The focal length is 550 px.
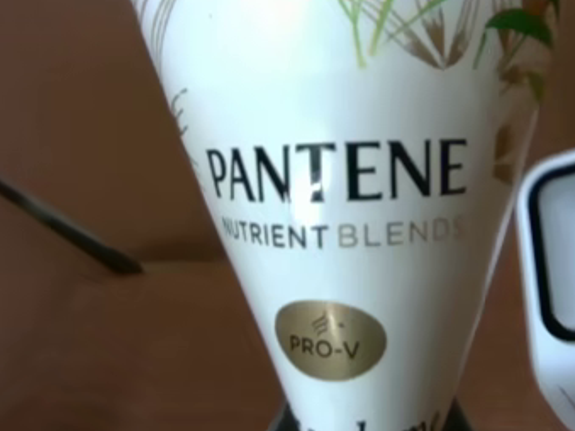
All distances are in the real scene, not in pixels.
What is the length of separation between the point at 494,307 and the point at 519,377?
53 mm

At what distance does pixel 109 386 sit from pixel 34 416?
0.15 m

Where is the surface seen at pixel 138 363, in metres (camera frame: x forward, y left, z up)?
(0.634, 0.158, -0.161)

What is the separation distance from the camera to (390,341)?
58mm

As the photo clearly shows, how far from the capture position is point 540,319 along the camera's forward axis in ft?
0.77

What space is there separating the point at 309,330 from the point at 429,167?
0.02 m

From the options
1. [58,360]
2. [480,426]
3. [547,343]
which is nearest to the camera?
[547,343]

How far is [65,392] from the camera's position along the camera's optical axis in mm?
714

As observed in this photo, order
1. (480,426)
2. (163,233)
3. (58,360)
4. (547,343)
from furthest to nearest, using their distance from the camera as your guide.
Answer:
(58,360)
(163,233)
(480,426)
(547,343)

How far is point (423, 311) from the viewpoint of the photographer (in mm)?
58

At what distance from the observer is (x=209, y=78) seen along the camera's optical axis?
6.0 cm

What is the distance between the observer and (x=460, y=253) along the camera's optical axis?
5.7cm

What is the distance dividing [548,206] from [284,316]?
0.23m

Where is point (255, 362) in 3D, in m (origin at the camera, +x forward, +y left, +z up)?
(0.489, 0.025, -0.126)

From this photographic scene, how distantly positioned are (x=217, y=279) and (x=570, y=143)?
1.346ft

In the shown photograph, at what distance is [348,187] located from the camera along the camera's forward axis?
0.179 feet

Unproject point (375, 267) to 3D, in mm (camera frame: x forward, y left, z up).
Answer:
(56, -9, -5)

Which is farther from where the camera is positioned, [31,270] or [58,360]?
[31,270]

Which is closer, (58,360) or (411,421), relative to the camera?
(411,421)

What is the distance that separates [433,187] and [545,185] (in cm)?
22.8

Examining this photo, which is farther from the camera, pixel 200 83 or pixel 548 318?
pixel 548 318

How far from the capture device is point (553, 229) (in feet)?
0.80

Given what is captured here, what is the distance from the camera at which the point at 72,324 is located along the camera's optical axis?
2.771 ft
